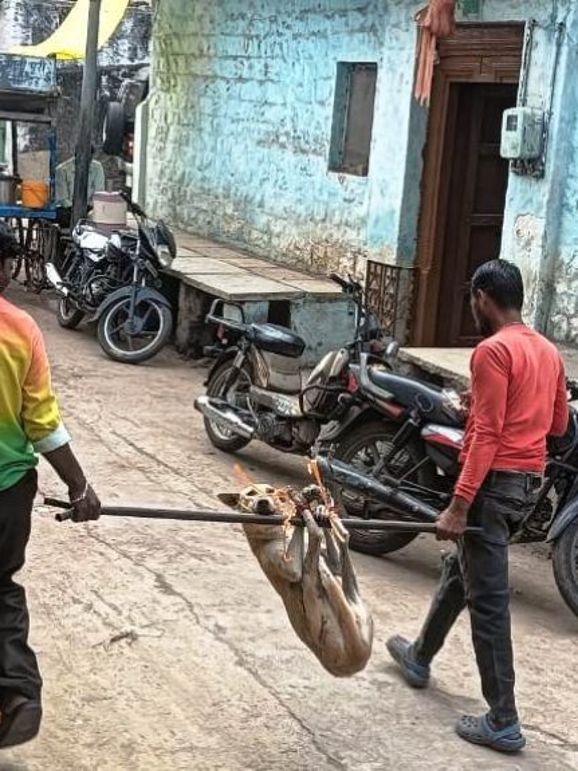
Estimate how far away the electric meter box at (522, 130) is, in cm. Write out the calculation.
Opposite edges: (522, 106), (522, 160)
True size ~ 34.8 cm
Size in pixels = 160 - 106 = 54 px
Focal length ~ 1280 px
Distance = focal length * true size / size in pixels = 1280 * 34.8 / 54 = 824.9 cm
